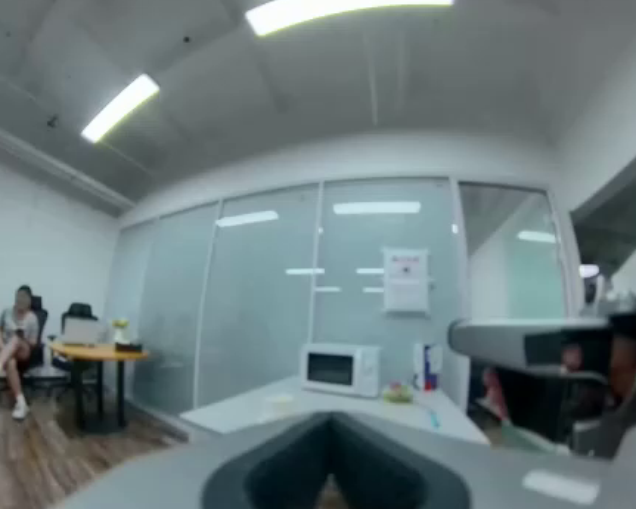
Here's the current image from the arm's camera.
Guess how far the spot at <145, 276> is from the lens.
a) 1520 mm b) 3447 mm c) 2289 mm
c)
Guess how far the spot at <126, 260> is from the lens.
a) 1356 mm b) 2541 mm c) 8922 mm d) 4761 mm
b)
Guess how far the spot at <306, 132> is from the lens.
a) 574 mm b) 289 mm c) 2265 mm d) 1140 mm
c)
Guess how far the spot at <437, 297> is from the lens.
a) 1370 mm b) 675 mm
a)
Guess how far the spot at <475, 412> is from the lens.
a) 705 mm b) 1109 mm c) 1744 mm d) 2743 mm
b)
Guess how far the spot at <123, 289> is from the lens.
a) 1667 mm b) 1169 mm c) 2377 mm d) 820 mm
c)
